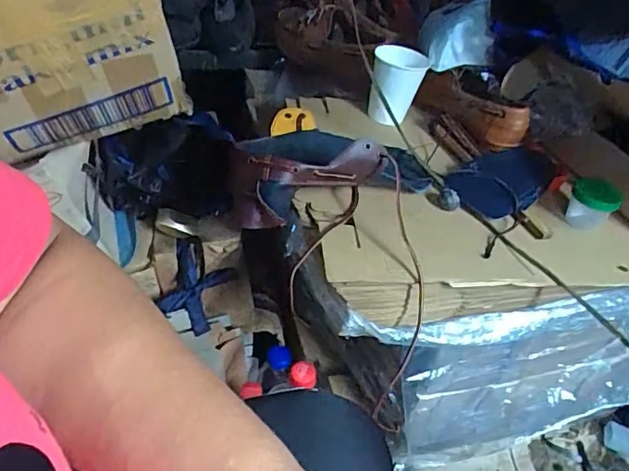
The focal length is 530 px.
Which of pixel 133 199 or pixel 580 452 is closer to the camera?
pixel 133 199

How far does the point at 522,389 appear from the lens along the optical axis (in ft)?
1.98

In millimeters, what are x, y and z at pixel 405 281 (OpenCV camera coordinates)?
(88, 44, 509)

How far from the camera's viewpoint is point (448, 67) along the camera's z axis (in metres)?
0.70

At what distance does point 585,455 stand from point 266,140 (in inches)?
30.11

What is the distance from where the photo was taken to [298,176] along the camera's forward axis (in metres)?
0.53

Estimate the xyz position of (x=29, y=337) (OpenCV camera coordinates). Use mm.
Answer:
(-134, 48, 249)

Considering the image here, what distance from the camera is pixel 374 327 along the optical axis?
0.50 m

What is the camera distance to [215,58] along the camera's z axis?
0.92 meters

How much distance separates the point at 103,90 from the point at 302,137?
0.760 ft

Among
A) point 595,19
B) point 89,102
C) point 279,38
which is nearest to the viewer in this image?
point 89,102

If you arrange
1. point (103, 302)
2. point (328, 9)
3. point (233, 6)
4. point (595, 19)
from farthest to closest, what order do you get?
point (233, 6) > point (328, 9) > point (595, 19) > point (103, 302)

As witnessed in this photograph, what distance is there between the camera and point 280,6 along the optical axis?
2.898ft

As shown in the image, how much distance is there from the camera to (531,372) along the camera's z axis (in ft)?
1.96

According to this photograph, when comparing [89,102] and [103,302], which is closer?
[103,302]

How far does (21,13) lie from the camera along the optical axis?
418mm

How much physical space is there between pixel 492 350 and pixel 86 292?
0.42 meters

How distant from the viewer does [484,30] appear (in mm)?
672

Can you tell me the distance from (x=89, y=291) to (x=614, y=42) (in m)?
0.60

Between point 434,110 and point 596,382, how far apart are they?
40.4 centimetres

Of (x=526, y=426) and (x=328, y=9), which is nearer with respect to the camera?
(x=526, y=426)

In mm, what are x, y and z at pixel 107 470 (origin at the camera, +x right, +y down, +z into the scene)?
(-94, 107, 240)

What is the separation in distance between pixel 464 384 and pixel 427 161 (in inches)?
10.74
